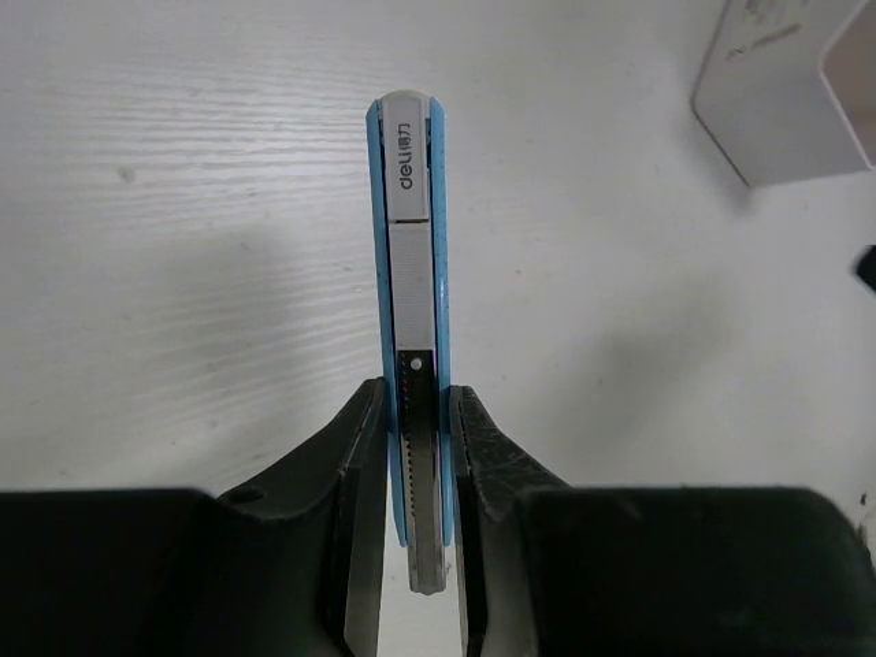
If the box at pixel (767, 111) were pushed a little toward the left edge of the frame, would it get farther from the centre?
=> no
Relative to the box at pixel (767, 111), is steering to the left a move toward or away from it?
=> away from
